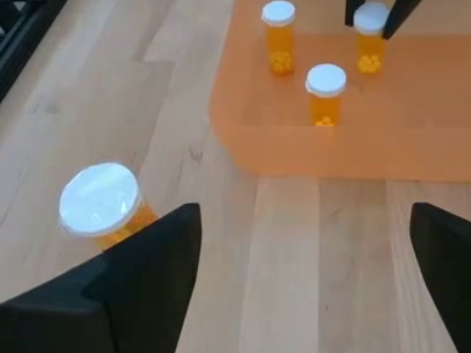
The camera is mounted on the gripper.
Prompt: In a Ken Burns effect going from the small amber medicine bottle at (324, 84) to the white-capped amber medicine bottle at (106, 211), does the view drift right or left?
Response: left

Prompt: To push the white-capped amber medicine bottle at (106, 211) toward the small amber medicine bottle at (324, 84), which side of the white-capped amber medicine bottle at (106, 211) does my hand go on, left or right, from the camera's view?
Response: left

